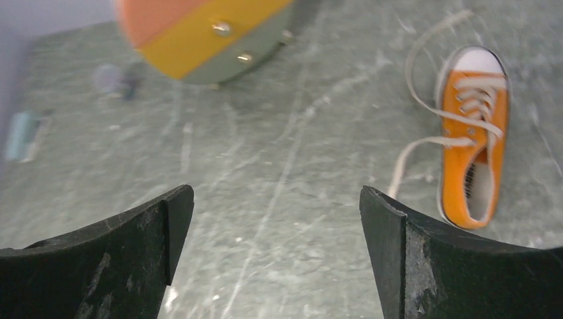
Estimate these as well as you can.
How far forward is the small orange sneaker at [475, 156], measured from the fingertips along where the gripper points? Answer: 144 mm.
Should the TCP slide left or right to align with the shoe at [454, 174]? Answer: Right.
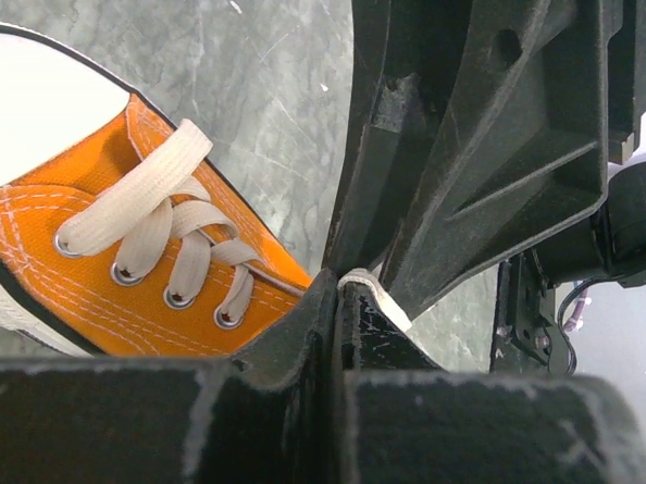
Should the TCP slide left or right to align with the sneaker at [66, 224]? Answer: Left.
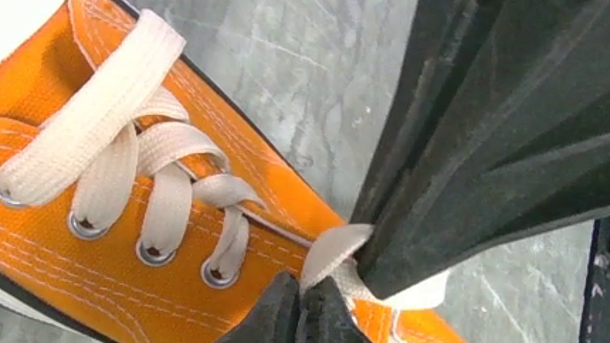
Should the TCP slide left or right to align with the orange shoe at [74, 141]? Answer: Left.
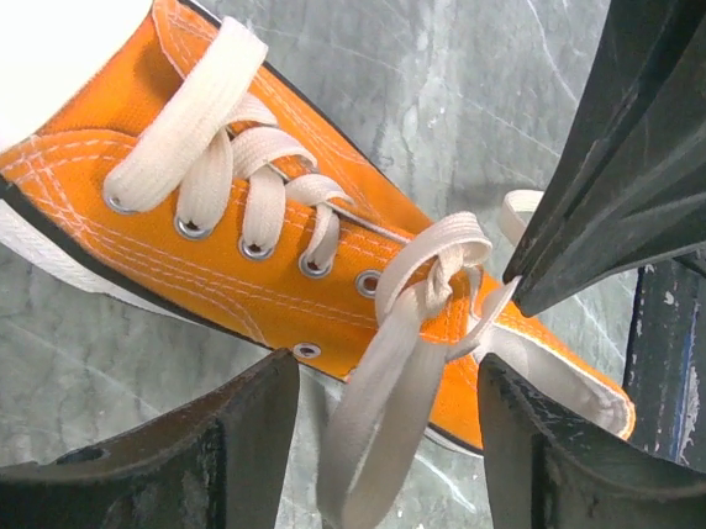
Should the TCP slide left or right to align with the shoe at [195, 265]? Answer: Left.
